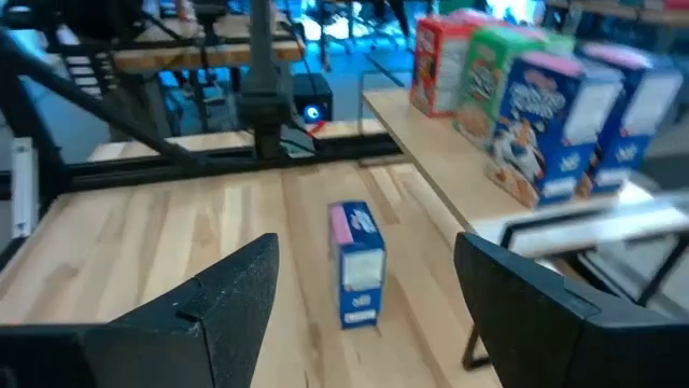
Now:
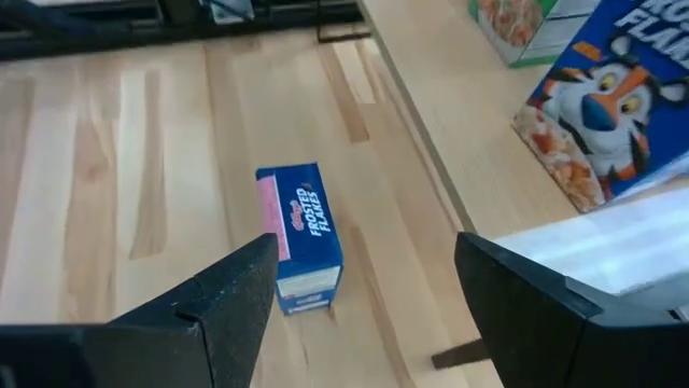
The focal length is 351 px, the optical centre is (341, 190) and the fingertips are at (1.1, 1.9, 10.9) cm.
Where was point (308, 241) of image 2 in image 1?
[363, 235]
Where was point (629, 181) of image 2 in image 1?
[542, 178]
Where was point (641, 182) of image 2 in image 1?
[550, 179]
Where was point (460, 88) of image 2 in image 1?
[454, 163]
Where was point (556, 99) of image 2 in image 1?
[499, 149]
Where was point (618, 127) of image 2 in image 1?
[528, 151]
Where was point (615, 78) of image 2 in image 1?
[518, 129]
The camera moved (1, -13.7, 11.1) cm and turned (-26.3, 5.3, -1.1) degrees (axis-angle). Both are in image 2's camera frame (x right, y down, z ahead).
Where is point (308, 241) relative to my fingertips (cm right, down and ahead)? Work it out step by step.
Same point in image 1: (363, 235)
Lens distortion: small
Without the rotation = (363, 235) rotated by (26.3, -5.3, 1.1) degrees = (331, 69)
Disparity in y = 69 - 241 = -172 px
Pixels from centre = 69 - 190 = -121 px
Depth = (focal length * move down - pixels from centre * move ahead) / disparity = (351 * (-13.7) - (-121) * 11.1) / (-172) = (-4808.7 - (-1343.1)) / (-172) = -3465.6 / (-172) = 20.1 cm
Right of the camera = (x - centre x) * depth / focal length = (308 - 341) * 20.1 / 351 = -1.9 cm
Down from the camera = (y - centre y) * depth / focal length = (241 - 190) * 20.1 / 351 = 2.9 cm
From the fingertips = (right, down, depth) - fingertips = (-1.9, 2.9, 20.1) - (1.1, 1.9, 10.9) = (-3.0, 1.0, 9.2) cm
Is that point where the fingertips would close? no
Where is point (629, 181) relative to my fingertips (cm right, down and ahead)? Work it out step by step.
Same point in image 1: (542, 178)
Lens distortion: small
Without the rotation = (542, 178) rotated by (26.3, -5.3, 1.1) degrees = (525, 11)
Disparity in y = 11 - 181 = -170 px
Pixels from centre = 11 - 190 = -179 px
Depth = (focal length * move down - pixels from centre * move ahead) / disparity = (351 * (-13.7) - (-179) * 11.1) / (-170) = (-4808.7 - (-1986.9)) / (-170) = -2821.8 / (-170) = 16.6 cm
Right of the camera: about 13.8 cm
Down from the camera: about -0.4 cm
From the fingertips = (right, down, depth) - fingertips = (13.8, -0.4, 16.6) - (1.1, 1.9, 10.9) = (12.7, -2.3, 5.7) cm
Is that point where the fingertips would close? no
